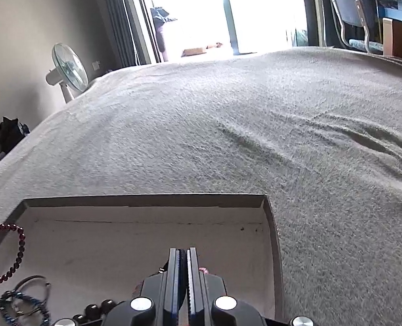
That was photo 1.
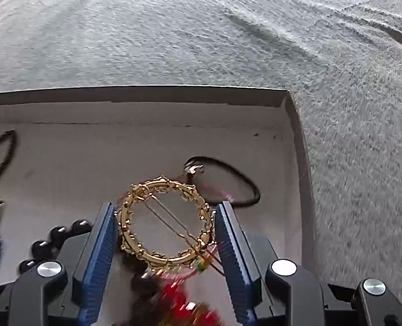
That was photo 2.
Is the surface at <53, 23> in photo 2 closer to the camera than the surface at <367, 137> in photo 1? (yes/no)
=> No.
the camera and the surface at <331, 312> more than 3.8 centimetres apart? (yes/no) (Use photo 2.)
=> Yes.
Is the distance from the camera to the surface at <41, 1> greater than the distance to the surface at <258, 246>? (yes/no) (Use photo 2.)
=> Yes.
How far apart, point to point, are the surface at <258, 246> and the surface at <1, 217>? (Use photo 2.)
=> 18.9 centimetres.
